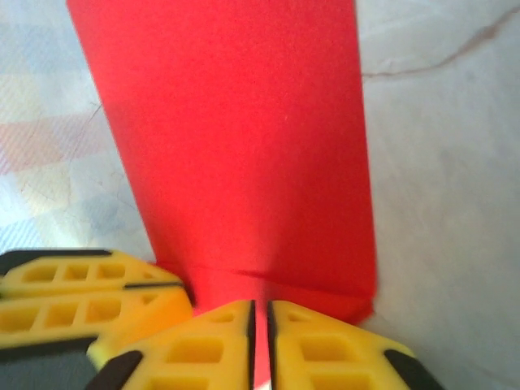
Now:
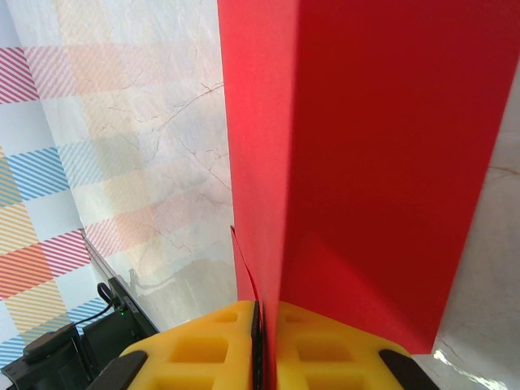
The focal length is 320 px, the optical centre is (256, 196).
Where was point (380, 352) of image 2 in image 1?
on the gripper
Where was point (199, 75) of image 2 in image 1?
[87, 94]
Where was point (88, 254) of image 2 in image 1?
hidden
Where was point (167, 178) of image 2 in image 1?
[85, 223]
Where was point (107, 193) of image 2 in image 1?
hidden
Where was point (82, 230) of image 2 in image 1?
hidden
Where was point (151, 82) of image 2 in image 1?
[51, 120]
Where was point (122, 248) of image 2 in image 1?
hidden
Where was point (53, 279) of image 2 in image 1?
out of view
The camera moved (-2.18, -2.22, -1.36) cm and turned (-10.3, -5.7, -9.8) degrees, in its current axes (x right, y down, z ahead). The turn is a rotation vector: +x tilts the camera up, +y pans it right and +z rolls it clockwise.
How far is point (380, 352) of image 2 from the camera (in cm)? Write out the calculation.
In image 1: it moves with the camera, so can't triangulate
Depth ≈ 6.1 cm
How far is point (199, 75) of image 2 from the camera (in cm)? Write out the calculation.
In image 1: (87, 94)
Lens distortion: small
Corrected for the turn = (87, 94) rotated by (10.3, 5.7, 9.8) degrees = (139, 6)
Disparity in y = 6 − 75 = -69 px
Pixels from centre = 6 − 196 = -190 px
Depth = (focal length × move down − pixels from centre × move ahead) ÷ disparity = (320 × (-2.22) − (-190) × (-1.36)) ÷ (-69) = (-710.4 − 258.4) ÷ (-69) = -968.8 ÷ (-69) = 14.0 cm
